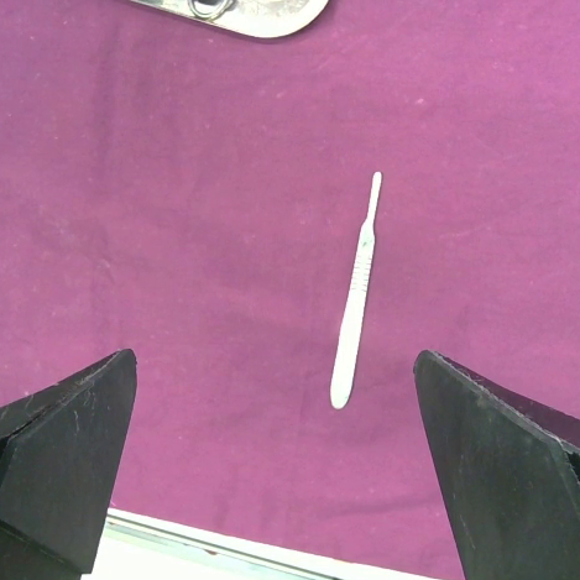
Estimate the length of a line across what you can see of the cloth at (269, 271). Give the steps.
Real size ~ 30.2 cm
Edge pixels: (269, 42), (269, 543)
Size in pixels = 543 - 42 = 501 px
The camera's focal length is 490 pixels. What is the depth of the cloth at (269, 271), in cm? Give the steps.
Depth = focal length * real size / size in pixels = 490 * 30.2 / 501 = 29.5 cm
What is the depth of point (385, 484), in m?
0.294
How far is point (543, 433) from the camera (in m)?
0.083
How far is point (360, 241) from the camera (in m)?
0.270
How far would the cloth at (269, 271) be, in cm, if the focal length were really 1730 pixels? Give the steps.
Depth = focal length * real size / size in pixels = 1730 * 30.2 / 501 = 104.3 cm
